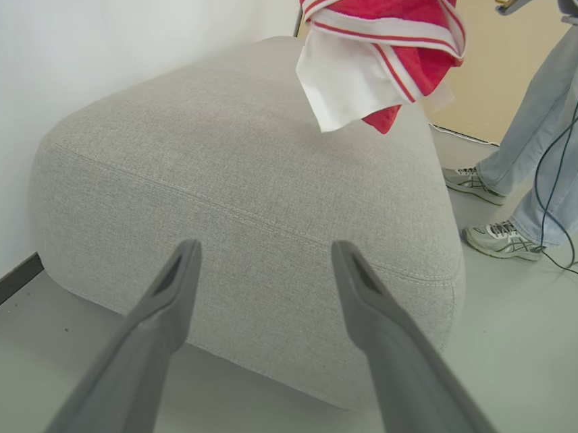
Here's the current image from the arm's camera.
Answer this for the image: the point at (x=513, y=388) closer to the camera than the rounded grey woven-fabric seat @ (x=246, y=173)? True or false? False.
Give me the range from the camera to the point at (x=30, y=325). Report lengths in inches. 19.9 in.
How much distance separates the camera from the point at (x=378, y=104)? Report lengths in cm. 33.2 cm.
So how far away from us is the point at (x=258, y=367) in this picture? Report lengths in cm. 42.5 cm.
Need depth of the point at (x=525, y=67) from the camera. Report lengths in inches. 58.9 in.
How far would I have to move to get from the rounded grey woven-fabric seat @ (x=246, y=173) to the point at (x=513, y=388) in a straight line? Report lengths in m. 0.702 m.
